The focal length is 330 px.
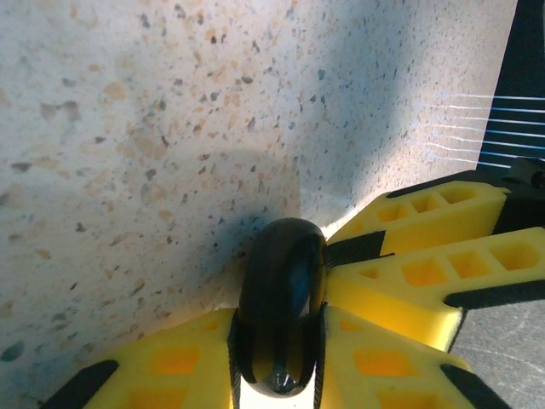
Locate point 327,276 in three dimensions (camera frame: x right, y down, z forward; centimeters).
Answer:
(1.7, 2.3, 10.5)

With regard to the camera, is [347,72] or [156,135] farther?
[347,72]

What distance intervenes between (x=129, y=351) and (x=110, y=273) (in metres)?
0.016

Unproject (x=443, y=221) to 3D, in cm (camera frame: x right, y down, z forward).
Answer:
(5.7, 0.6, 11.1)

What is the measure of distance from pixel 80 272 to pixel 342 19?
11.4 centimetres

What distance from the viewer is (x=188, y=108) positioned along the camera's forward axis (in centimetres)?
7.5

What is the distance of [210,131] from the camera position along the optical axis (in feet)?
0.269

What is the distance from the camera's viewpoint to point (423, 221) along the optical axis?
11.1 centimetres

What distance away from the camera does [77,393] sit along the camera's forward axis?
0.055m

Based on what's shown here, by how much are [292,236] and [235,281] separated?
0.097 feet

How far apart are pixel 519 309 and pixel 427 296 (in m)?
0.019

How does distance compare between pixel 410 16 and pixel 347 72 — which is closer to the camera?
pixel 347 72

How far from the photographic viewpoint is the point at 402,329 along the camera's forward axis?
8.8cm

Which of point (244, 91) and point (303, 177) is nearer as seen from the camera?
point (244, 91)

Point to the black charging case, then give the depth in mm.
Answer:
(283,273), 80 mm

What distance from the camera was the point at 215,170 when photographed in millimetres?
87

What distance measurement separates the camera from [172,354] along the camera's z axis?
0.069 m

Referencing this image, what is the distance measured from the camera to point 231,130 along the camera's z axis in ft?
0.287
